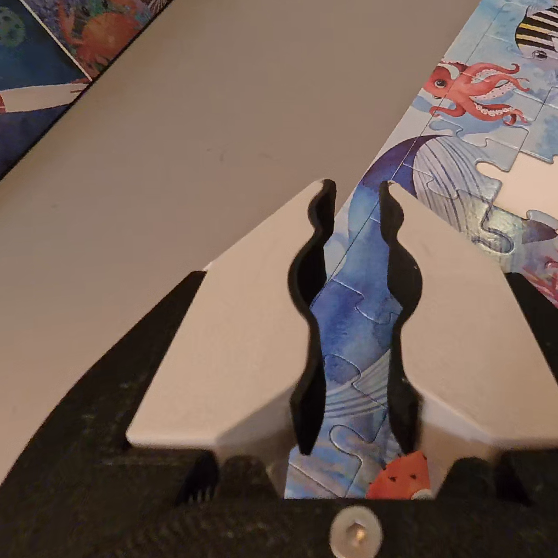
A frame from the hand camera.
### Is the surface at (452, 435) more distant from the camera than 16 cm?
no

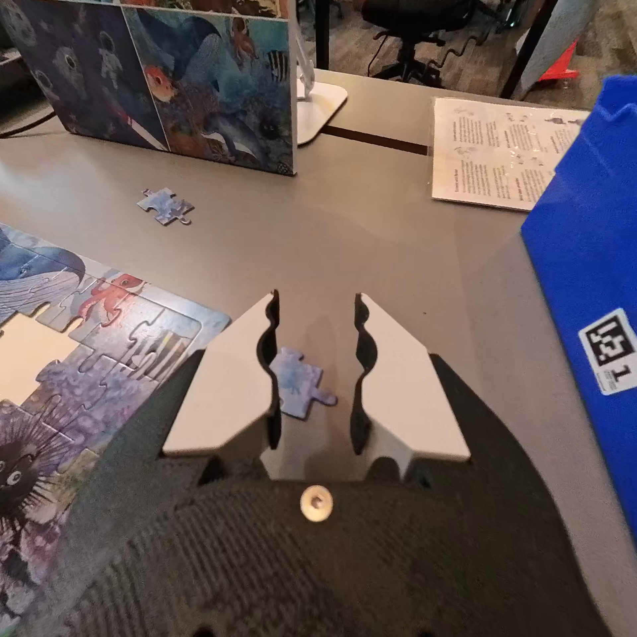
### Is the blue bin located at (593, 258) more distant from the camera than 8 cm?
yes

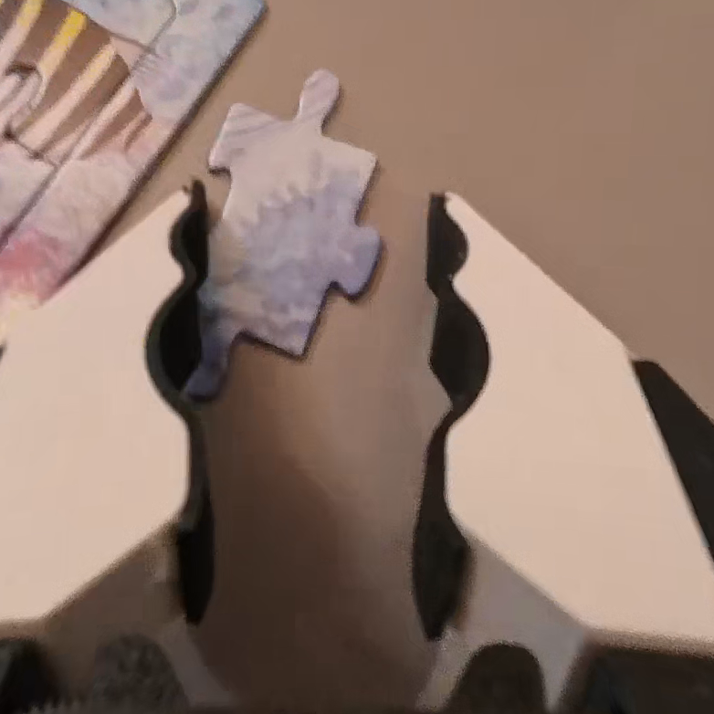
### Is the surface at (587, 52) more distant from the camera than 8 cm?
yes

